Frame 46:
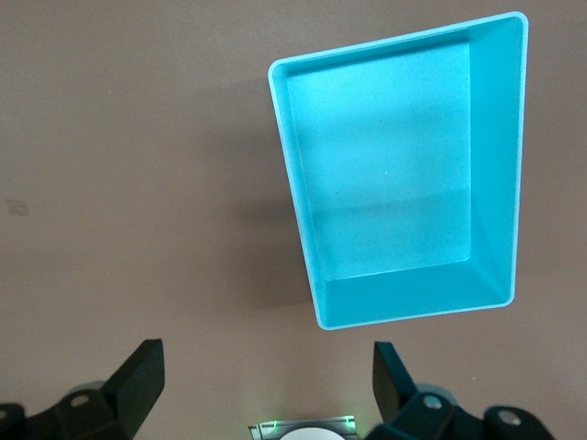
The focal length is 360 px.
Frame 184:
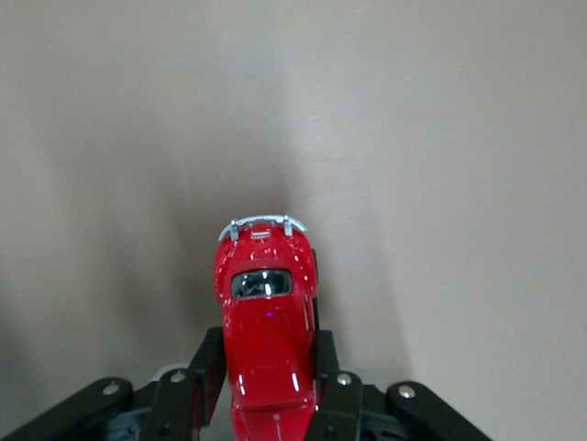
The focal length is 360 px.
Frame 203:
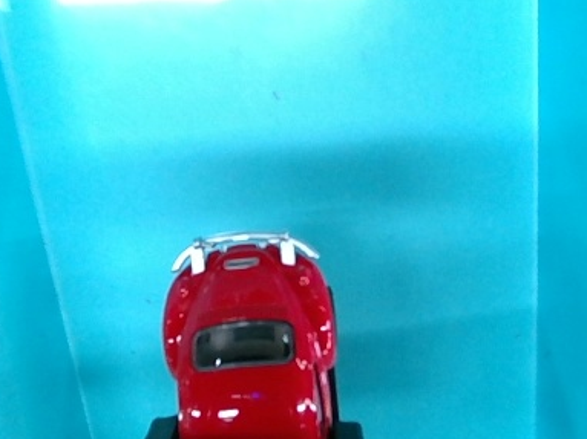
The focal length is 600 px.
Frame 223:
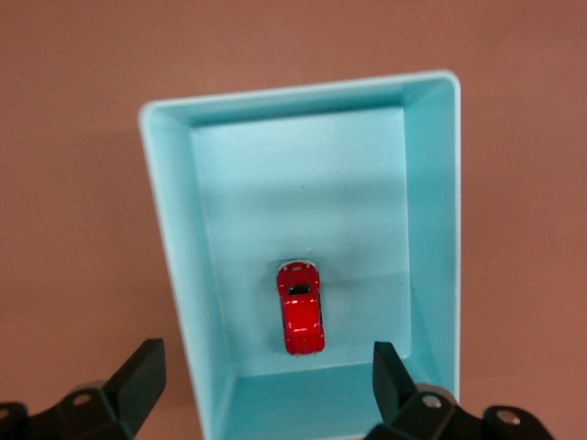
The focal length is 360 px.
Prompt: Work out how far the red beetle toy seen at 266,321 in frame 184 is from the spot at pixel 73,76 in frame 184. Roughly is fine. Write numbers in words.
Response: Sixteen centimetres.

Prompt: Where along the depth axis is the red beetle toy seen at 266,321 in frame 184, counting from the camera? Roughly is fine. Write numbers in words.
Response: Fourteen centimetres.

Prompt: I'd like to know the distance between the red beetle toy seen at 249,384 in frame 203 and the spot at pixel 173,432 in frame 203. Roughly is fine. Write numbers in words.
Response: Three centimetres.

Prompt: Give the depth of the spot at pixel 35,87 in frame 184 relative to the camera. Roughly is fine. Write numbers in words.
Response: Eighteen centimetres.

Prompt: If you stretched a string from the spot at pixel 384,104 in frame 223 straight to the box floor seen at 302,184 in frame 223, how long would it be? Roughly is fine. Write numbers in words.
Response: Twelve centimetres.

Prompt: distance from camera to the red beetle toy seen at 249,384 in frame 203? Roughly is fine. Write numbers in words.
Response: Fourteen centimetres.

